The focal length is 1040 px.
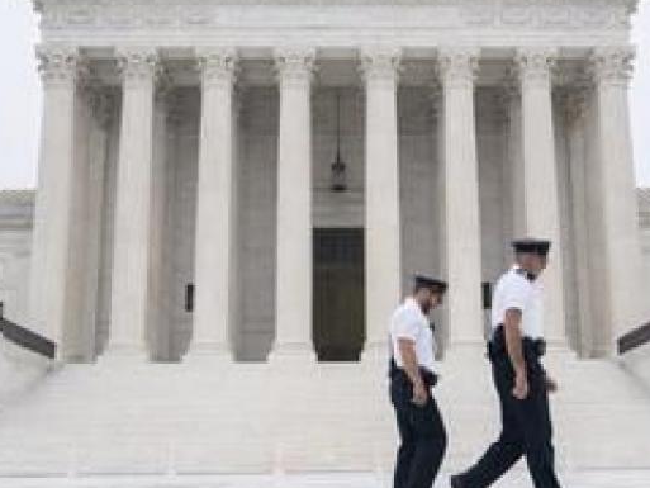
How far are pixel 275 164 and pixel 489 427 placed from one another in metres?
19.5

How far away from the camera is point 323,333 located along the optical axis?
4486 cm

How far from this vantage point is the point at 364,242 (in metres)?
43.2

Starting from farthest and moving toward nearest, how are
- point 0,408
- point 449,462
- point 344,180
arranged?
1. point 344,180
2. point 0,408
3. point 449,462

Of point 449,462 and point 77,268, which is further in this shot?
point 77,268

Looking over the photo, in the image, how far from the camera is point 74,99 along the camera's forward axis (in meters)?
38.5

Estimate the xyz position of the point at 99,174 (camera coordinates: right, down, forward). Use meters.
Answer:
(-8.95, -2.77, 41.32)

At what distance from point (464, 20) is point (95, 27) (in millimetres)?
13672

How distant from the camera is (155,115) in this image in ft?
133

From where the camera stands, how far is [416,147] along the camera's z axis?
44227 mm

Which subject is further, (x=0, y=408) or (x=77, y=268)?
(x=77, y=268)

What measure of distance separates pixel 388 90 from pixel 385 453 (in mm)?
16984

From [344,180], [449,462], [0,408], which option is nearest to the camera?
[449,462]

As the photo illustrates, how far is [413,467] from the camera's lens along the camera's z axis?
9.46 metres

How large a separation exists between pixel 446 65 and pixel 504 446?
30.5 meters

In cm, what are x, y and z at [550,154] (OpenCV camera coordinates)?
(824, -328, 3779)

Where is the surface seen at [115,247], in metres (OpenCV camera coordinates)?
(-7.40, 0.14, 36.82)

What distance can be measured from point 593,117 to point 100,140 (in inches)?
768

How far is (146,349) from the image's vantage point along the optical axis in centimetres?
3616

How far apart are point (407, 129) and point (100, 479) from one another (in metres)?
26.7

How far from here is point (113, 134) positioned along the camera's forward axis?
4255 centimetres

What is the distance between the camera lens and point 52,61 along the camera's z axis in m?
38.1

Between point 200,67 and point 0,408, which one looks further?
point 200,67
